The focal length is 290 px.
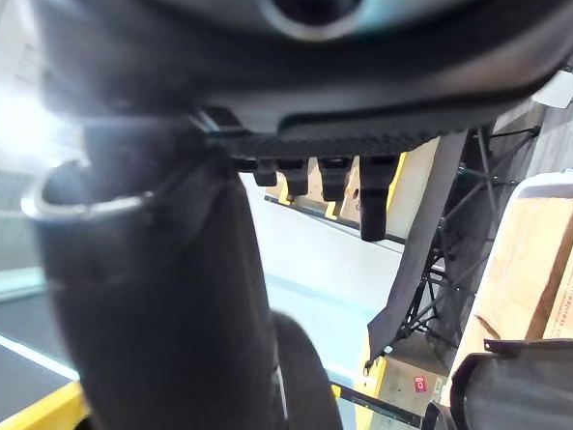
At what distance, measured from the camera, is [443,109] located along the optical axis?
0.057m

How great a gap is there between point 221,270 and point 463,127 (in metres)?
0.059

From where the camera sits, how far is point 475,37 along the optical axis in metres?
0.048

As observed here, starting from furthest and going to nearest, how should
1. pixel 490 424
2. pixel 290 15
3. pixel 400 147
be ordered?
pixel 490 424
pixel 400 147
pixel 290 15

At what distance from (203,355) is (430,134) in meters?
0.067

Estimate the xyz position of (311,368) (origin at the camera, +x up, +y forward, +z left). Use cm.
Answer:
(-4.7, 8.9, -0.8)

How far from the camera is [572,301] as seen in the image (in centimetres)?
33.7

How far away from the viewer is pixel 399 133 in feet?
0.207

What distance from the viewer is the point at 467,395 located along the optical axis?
1.337 feet

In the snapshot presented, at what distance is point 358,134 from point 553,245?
1.532ft

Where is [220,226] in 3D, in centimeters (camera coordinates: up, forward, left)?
(-0.2, 5.7, 1.3)

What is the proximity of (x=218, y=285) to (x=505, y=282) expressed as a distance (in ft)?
1.769

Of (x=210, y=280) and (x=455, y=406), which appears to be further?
(x=455, y=406)

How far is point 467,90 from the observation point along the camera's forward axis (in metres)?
0.053

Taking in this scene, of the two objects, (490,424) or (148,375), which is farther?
(490,424)

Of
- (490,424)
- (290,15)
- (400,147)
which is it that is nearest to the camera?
(290,15)

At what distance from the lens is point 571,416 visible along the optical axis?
256 mm

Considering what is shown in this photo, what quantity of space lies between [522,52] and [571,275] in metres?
0.438

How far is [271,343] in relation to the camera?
6.7cm

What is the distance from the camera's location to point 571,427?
0.826ft

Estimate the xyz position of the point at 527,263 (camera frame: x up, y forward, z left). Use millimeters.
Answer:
(-70, 419, -349)
